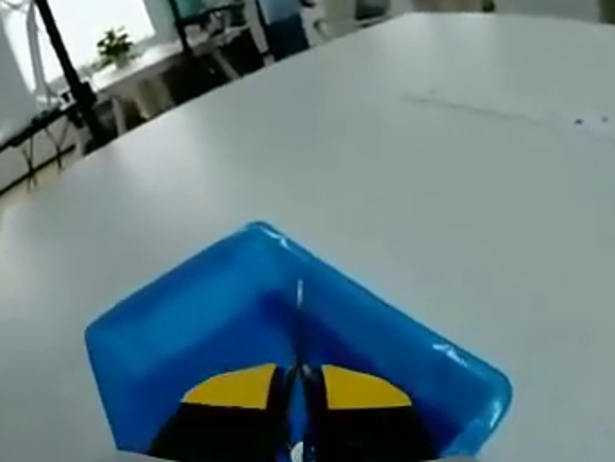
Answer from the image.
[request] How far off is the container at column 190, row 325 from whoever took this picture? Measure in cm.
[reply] about 21.3 centimeters
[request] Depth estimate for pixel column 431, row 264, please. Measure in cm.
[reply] about 23.1 centimeters
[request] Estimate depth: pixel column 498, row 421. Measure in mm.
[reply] about 100 millimeters
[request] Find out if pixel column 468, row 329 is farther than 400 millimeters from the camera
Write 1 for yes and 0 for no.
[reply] 0
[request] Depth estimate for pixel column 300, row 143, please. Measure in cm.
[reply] about 42.2 centimeters
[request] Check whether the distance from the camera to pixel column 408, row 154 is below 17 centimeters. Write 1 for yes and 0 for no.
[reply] 0
